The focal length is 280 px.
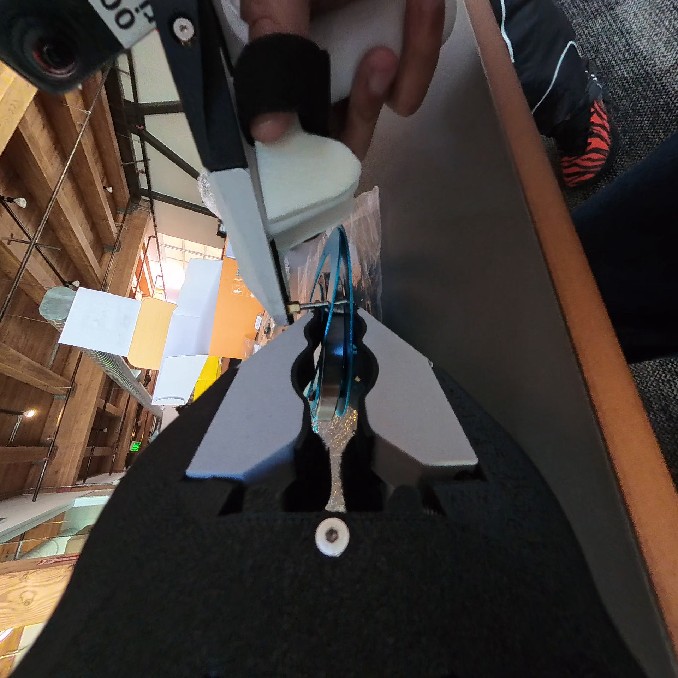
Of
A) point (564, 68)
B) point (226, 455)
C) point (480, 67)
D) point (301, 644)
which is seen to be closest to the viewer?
point (301, 644)

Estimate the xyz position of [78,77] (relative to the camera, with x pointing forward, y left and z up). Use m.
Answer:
(0.138, 0.127, 0.127)

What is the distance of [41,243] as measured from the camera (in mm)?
4515

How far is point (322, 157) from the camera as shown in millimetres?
115

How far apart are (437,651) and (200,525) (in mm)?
42

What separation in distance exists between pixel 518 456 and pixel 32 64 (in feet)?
0.782

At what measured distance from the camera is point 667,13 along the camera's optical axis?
2.176 ft

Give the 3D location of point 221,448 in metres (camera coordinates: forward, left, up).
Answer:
(0.069, 0.028, -0.027)

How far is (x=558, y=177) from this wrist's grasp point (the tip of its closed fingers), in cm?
104.4

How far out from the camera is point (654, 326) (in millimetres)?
230

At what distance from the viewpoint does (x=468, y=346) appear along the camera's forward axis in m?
0.117

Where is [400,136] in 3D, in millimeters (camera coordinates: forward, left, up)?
(190, -41, 135)

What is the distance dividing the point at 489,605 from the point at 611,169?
1062 mm

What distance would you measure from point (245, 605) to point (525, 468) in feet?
0.202

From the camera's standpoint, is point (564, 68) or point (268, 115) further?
point (564, 68)

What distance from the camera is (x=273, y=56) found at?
9.1 cm

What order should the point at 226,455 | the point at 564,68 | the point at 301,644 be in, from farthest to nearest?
the point at 564,68, the point at 226,455, the point at 301,644

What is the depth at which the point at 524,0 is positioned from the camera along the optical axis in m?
0.514

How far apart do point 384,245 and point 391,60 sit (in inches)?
3.52

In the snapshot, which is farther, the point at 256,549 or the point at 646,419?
the point at 646,419

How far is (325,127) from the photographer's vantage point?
0.113 m

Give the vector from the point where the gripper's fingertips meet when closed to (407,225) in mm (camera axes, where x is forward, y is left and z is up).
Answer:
(16, -40, 53)

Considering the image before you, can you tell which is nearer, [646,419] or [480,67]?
[646,419]

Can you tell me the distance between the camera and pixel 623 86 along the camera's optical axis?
0.718m

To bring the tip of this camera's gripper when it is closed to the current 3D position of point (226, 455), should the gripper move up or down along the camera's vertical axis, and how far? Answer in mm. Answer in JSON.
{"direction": "down", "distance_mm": 42}

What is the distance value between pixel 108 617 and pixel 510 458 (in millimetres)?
79

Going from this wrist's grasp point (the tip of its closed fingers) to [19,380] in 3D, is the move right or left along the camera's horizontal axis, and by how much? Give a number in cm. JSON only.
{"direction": "left", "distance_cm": 501.9}
